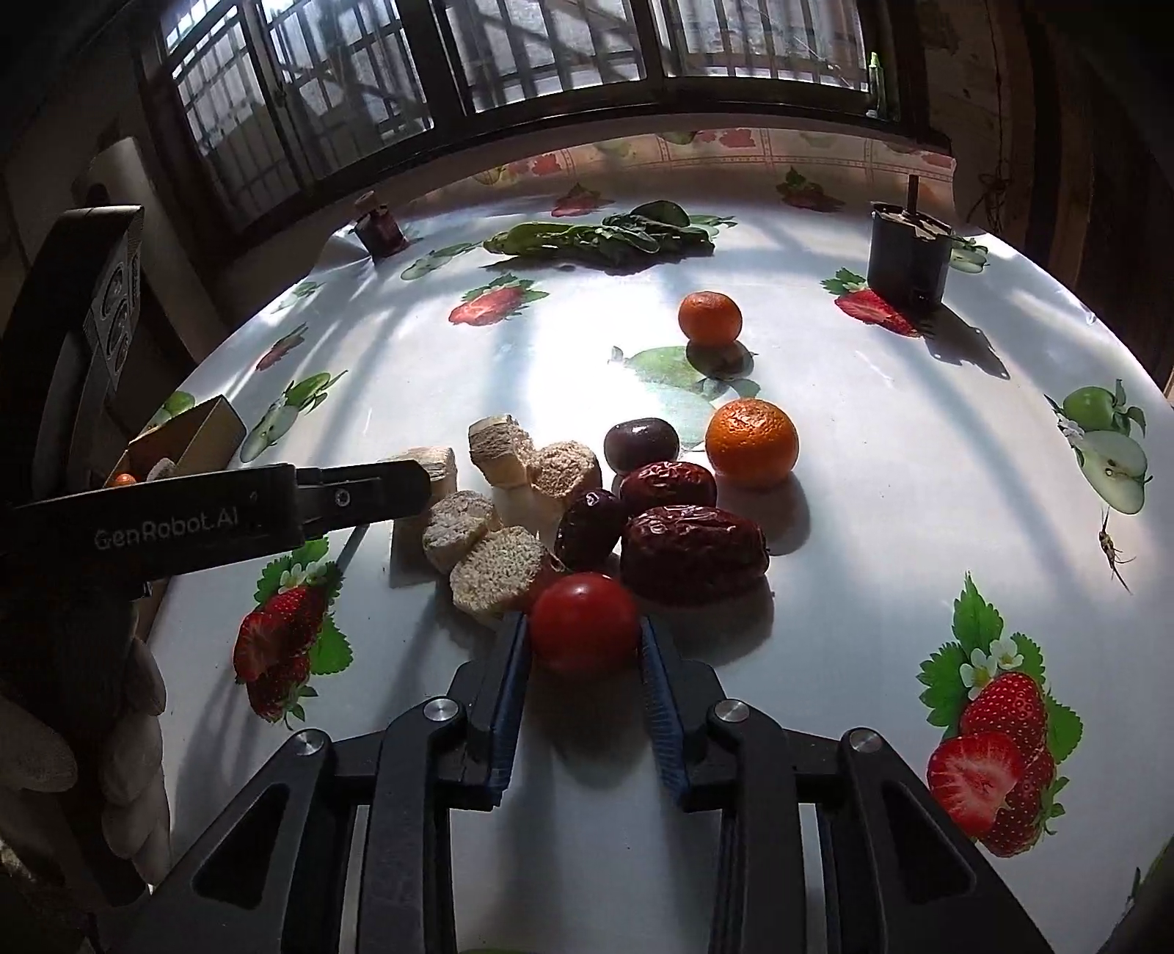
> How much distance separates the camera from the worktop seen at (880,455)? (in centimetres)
15 cm.
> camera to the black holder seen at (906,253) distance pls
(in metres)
0.18 m.
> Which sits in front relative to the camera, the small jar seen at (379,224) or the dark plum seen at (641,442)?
The dark plum.
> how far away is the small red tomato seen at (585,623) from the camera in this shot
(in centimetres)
10 cm.
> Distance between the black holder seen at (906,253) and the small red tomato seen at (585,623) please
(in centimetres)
28 cm.
